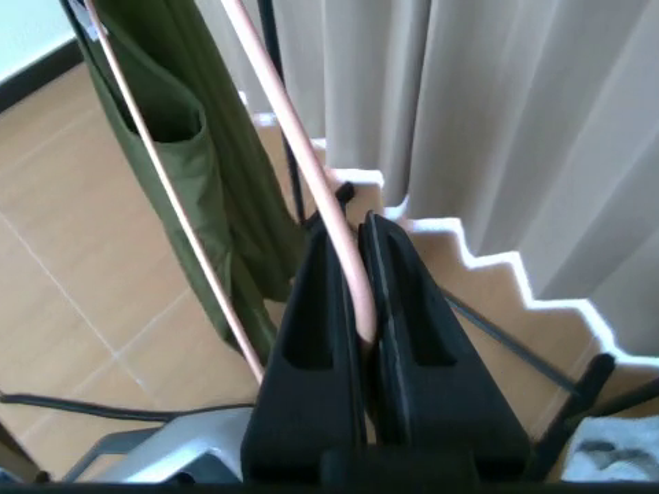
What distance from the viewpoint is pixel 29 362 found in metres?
1.060

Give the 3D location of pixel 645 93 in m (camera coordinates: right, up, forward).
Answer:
(0.433, 0.210, 0.611)

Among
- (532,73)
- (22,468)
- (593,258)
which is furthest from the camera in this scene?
(593,258)

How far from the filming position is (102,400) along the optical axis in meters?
1.000

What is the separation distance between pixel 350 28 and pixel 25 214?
1084mm

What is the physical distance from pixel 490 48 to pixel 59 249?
1155 mm

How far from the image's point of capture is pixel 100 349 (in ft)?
3.473

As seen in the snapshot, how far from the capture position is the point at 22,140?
1403mm

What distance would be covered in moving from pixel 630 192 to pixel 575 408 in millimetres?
433

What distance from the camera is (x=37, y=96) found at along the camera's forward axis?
58.64 inches

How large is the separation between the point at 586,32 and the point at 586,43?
0.053 feet

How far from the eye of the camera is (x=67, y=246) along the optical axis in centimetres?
120.4

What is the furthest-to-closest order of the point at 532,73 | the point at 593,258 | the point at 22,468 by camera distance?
the point at 593,258, the point at 532,73, the point at 22,468

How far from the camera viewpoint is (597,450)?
51.5 cm

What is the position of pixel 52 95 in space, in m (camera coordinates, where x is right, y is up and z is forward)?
(-0.937, 0.514, 1.484)

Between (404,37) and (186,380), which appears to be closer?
(404,37)

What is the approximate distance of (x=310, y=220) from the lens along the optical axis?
1.187 metres

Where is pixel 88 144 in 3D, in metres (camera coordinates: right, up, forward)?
(-0.746, 0.317, 1.362)

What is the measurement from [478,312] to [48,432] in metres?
0.999

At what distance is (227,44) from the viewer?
112.8cm

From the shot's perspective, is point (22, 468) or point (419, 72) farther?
point (419, 72)

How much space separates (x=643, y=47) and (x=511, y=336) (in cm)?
60.7
